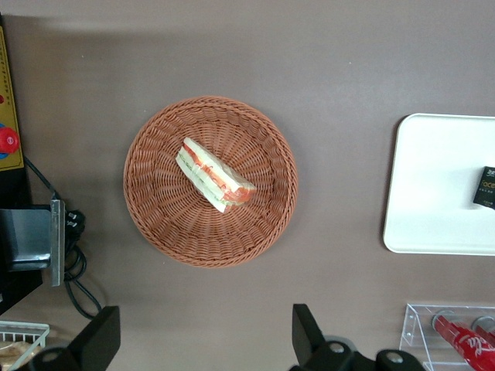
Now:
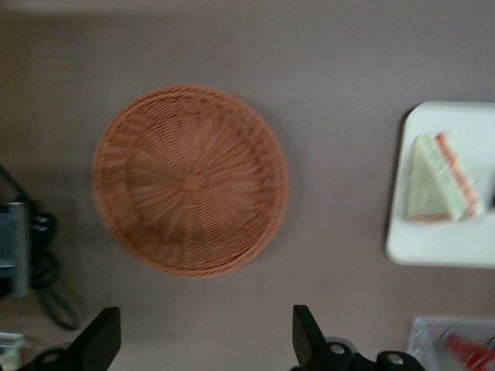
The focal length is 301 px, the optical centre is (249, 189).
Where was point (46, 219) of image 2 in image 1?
[76, 216]
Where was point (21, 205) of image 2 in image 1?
[59, 202]
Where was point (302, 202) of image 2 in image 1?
[308, 200]
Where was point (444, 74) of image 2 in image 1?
[430, 89]
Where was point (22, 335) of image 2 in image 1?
[47, 326]
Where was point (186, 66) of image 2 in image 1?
[207, 80]
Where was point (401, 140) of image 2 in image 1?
[394, 145]
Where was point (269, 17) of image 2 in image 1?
[280, 38]
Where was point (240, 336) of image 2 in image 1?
[251, 323]
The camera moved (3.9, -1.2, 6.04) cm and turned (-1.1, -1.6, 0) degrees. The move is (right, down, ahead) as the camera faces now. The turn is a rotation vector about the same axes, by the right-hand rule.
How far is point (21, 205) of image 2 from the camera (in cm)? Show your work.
In image 1: (59, 202)
Lens distortion: small
Corrected for the turn = (59, 202) rotated by (1.1, 1.6, 0) degrees = (71, 196)
Disparity in x = 71 - 21 = 50 px
Pixels from centre = 71 - 249 = -178 px
Depth = (focal length × move right - pixels from centre × move ahead) / disparity = (301 × 3.9 - (-178) × 6.04) / 50 = (1173.9 - (-1075.12)) / 50 = 2249.02 / 50 = 45.0 cm
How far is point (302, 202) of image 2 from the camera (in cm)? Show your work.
In image 1: (308, 200)
Lens distortion: small
Corrected for the turn = (308, 200) rotated by (1.1, 1.6, 0) degrees = (317, 194)
Disparity in x = 317 - 302 = 15 px
Pixels from centre = 317 - 249 = 68 px
Depth = (focal length × move right - pixels from centre × move ahead) / disparity = (301 × 3.9 - 68 × 6.04) / 15 = (1173.9 - 410.72) / 15 = 763.18 / 15 = 50.9 cm
